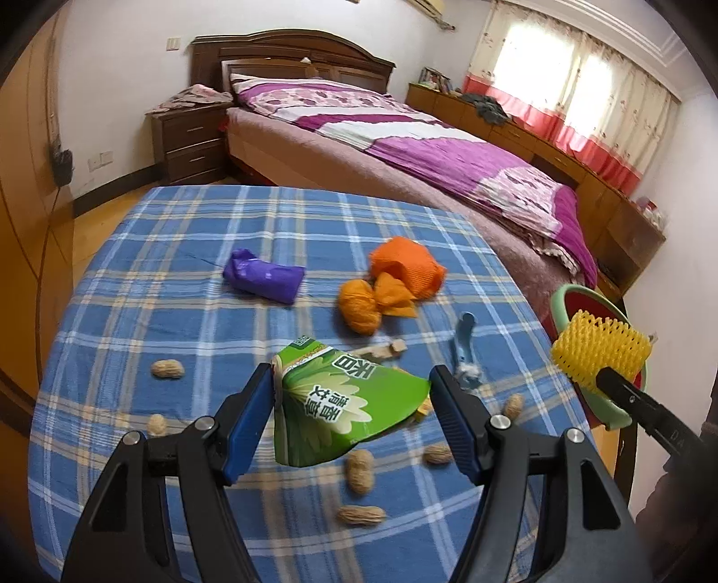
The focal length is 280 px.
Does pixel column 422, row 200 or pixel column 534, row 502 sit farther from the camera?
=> pixel column 422, row 200
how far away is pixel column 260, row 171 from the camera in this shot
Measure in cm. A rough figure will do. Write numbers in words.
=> one hundred twenty-five centimetres
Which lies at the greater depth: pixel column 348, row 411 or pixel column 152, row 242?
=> pixel column 152, row 242
